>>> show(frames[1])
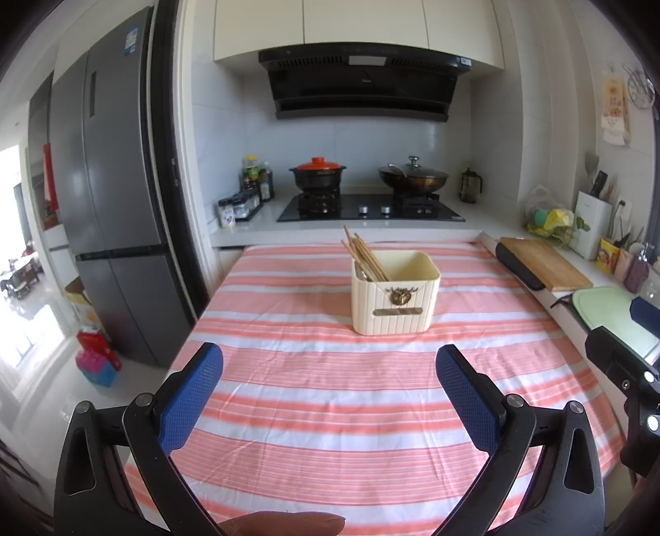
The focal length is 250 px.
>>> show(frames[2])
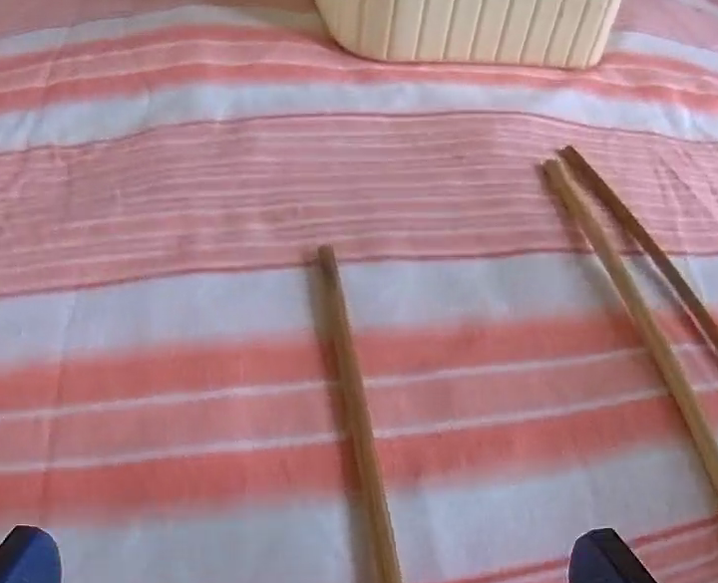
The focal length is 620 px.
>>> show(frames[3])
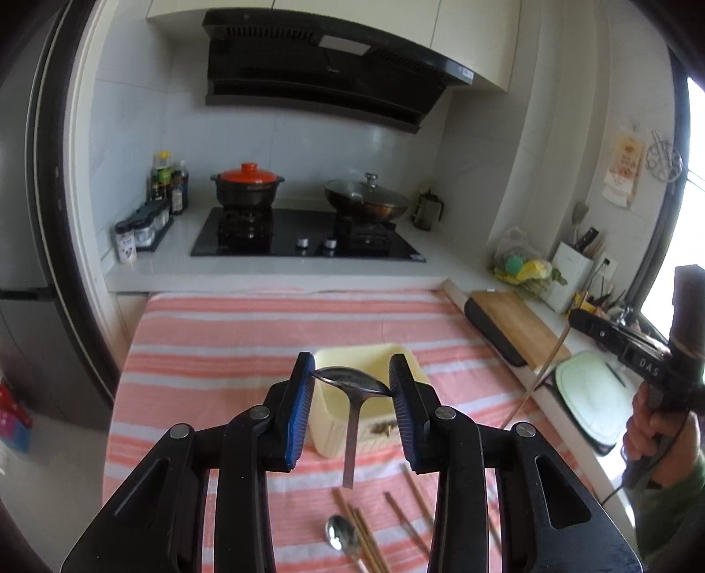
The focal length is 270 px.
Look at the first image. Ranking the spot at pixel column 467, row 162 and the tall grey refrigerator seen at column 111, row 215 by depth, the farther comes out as the spot at pixel column 467, row 162.
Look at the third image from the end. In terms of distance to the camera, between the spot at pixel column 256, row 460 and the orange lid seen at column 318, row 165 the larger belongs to the orange lid seen at column 318, row 165.
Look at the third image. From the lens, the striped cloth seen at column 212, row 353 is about 0.48 meters away.
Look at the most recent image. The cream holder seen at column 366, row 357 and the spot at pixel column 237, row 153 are 0.97 meters apart.
